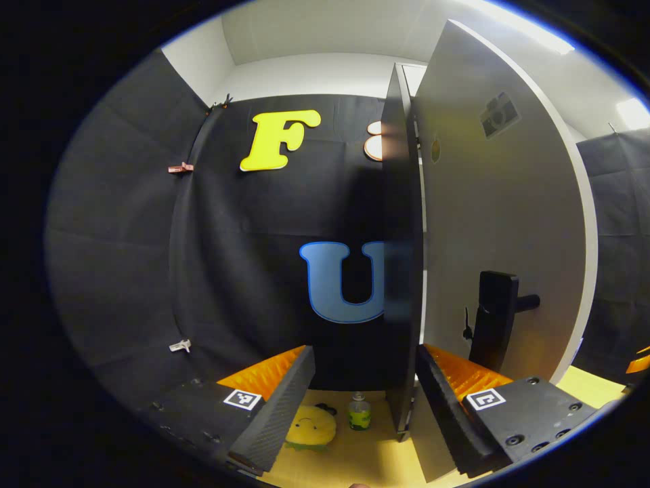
point (189, 263) depth from viewpoint: 24 in
point (373, 384) → point (323, 253) length: 23 in
measured distance point (428, 269) to point (313, 111): 31 in
point (291, 272) to point (189, 263) dist: 14 in
camera depth of point (373, 384): 25 in
sensor-to-point (428, 269) distance: 12 in
point (313, 111) depth from viewpoint: 28 in
